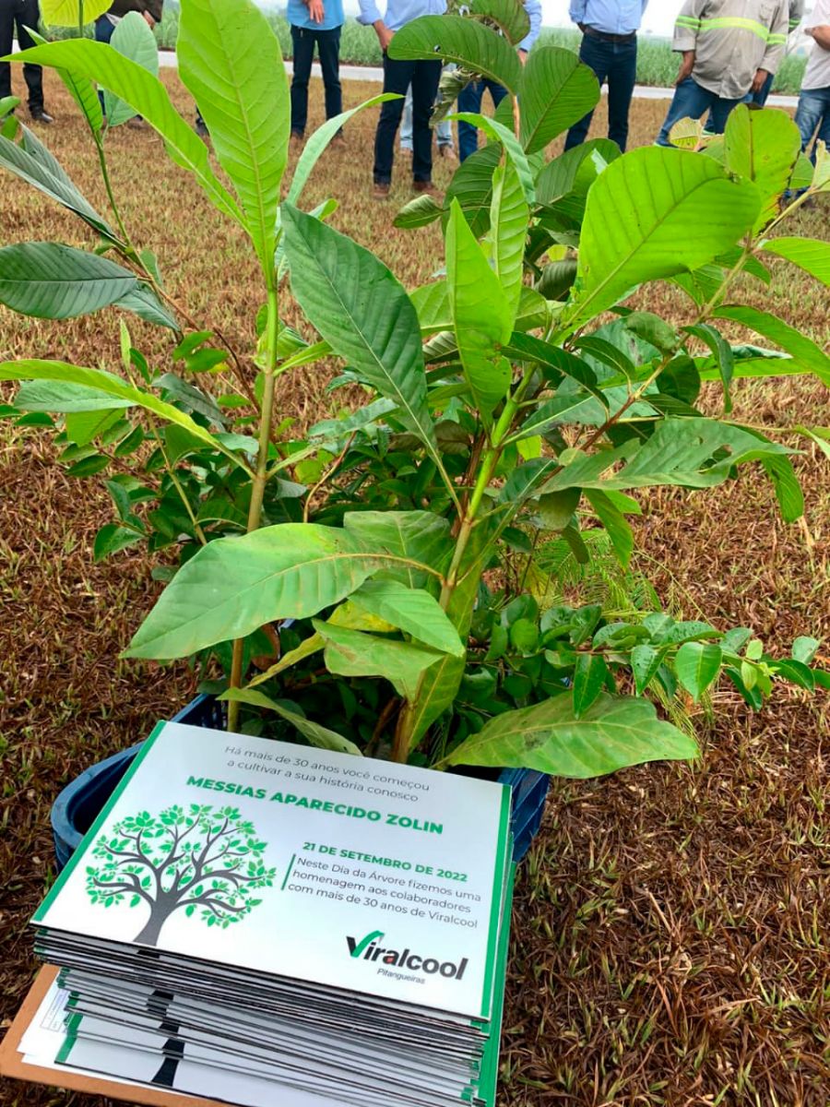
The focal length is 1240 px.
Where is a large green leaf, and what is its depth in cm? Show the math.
Pixel: (254, 587)
Opposite edges: (131, 642), (425, 566)
Size in the image = sqrt((425 - 131)^2 + (642 - 566)^2) = 304 px
Actual size: about 26.3 cm
Depth = focal length * actual size / size in the image = 1240 * 26.3 / 304 = 107.3 cm
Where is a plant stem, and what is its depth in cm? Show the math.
Pixel: (258, 482)
Opposite edges: (231, 729), (271, 280)
Size in the image = sqrt((271 - 231)^2 + (729 - 280)^2) = 451 px
Actual size: about 47.4 cm
Depth = focal length * actual size / size in the image = 1240 * 47.4 / 451 = 130.3 cm
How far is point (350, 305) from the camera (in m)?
1.18
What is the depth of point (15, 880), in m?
1.72
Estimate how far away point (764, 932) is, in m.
1.77
